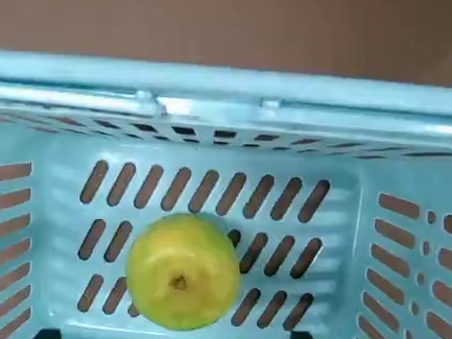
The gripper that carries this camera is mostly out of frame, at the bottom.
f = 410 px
lateral gap from the gripper to the basket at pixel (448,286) ... right by 14.4 centimetres
remaining fingertip advance to the green apple ... 11.1 centimetres
